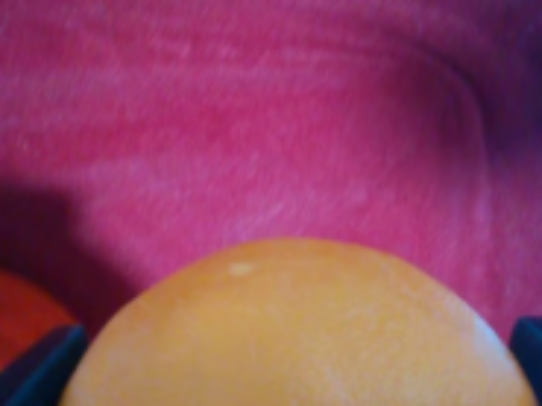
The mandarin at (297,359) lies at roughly eight centimetres from the camera.
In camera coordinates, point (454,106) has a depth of twenty-six centimetres.
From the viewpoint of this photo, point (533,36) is twenty-five centimetres away.
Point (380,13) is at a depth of twenty-five centimetres.
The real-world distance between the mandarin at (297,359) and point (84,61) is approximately twenty-one centimetres.
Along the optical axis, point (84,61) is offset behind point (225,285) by seventeen centimetres.
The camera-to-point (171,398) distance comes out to eight centimetres.
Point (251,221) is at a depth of twenty-eight centimetres.
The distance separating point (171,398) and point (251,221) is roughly twenty centimetres.
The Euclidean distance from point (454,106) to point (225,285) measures nineteen centimetres.
